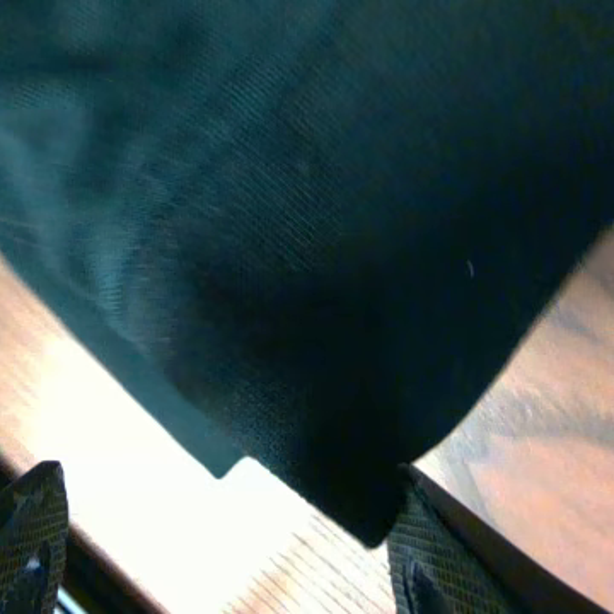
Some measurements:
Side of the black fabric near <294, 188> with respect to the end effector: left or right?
Right.
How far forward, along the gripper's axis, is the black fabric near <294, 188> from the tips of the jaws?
5.0cm.
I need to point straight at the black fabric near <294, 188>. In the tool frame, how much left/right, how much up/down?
1.5cm right, 4.4cm up.
